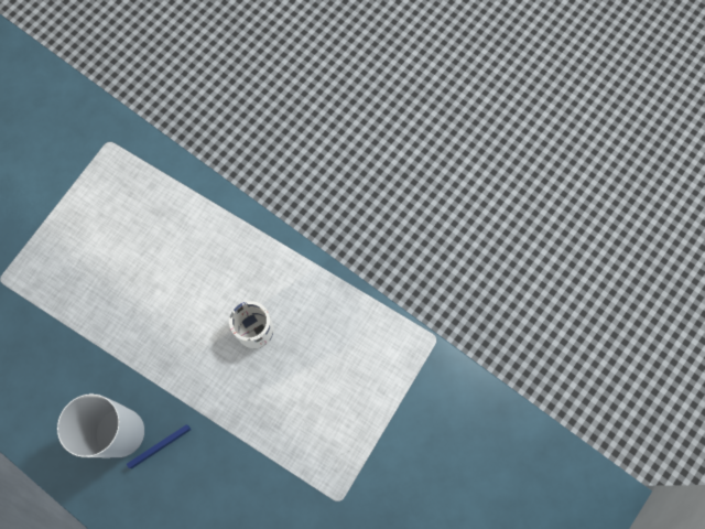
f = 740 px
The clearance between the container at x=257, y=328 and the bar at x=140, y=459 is 15.1 centimeters.
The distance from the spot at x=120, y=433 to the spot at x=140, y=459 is 11.6 centimeters.
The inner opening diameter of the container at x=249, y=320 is 5.3 centimeters.
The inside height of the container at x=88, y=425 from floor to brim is 14.4 centimeters.
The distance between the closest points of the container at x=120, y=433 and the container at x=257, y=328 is 19.1 centimeters.
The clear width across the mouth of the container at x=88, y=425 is 8.2 centimeters.
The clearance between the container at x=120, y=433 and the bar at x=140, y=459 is 1.2 centimeters.
